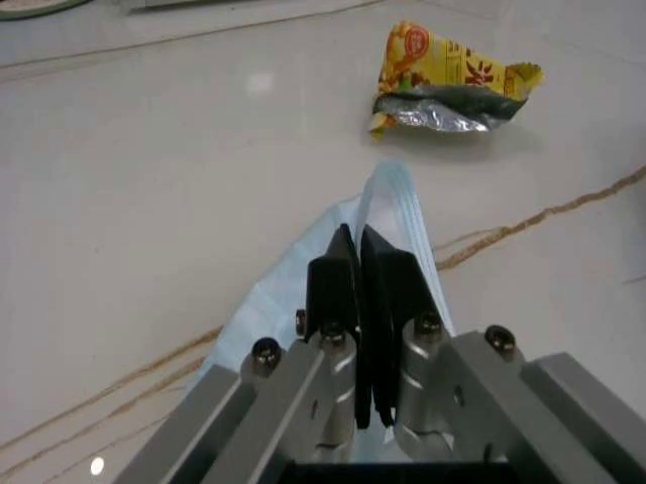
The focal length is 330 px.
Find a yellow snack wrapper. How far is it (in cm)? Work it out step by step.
Location: (438, 85)
Edge pixels: (381, 73), (510, 118)
Size in the image = √((510 - 381)² + (118 - 73)²) = 137 px
True size ≈ 8.8 cm
Distance from the camera = focal length × true size / size in the image = 330 × 8.8 / 137 = 21.2 cm
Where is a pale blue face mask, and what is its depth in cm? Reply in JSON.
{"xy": [273, 305], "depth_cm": 15.2}
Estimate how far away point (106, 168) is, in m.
0.237
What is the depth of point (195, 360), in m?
0.152
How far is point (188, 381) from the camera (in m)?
0.146
